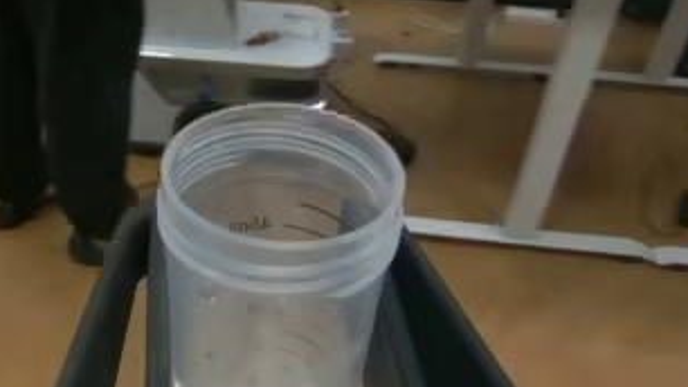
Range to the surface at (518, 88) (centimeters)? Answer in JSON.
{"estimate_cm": 252.2}
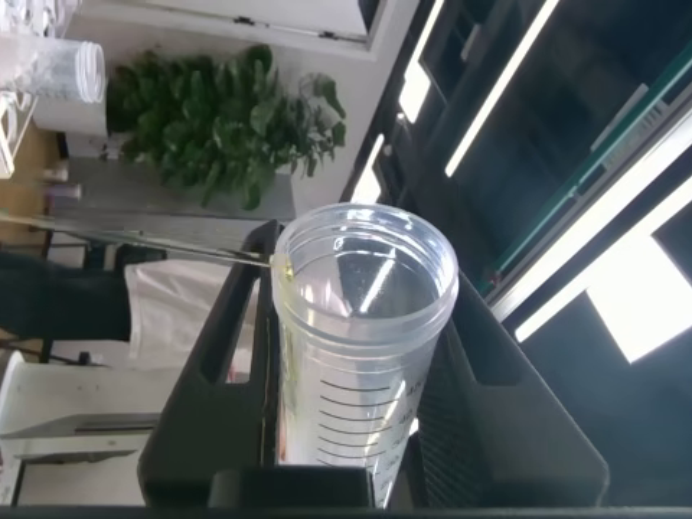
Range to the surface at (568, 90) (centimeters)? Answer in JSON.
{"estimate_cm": 330.2}
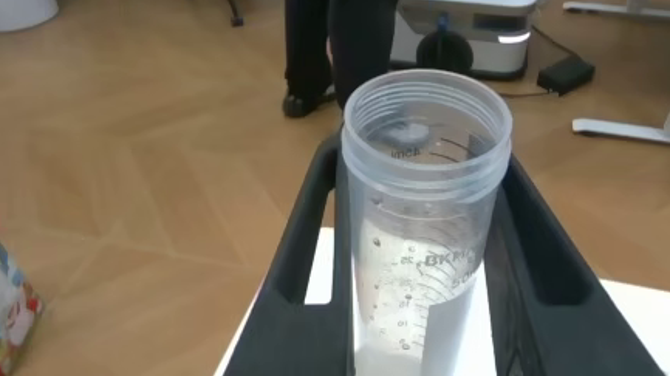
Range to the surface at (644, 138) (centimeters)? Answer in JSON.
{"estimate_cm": 145.5}
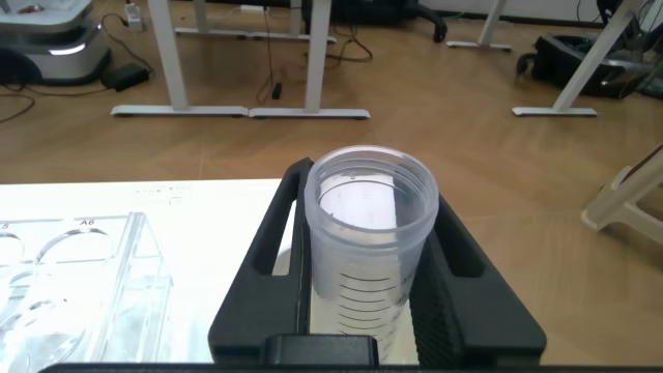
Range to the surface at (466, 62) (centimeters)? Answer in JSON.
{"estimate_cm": 237.5}
